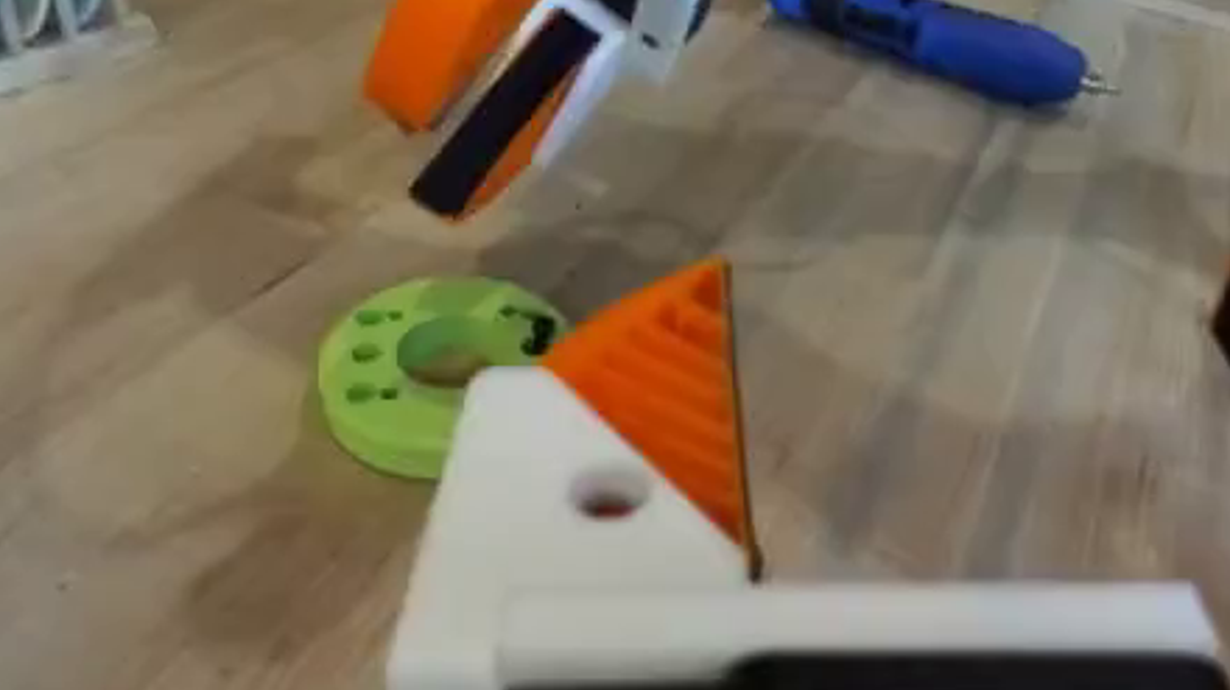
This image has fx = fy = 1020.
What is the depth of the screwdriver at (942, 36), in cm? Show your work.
Physical span ~ 4.3 cm
Edges: (932, 73), (951, 6)
Apparent span = sqrt((951 - 932)**2 + (73 - 6)**2) = 70 px
Depth = focal length * physical span / apparent span = 1020 * 4.3 / 70 = 62.7 cm
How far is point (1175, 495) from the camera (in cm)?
38.9
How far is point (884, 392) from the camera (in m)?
0.411
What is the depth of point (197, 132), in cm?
48.5
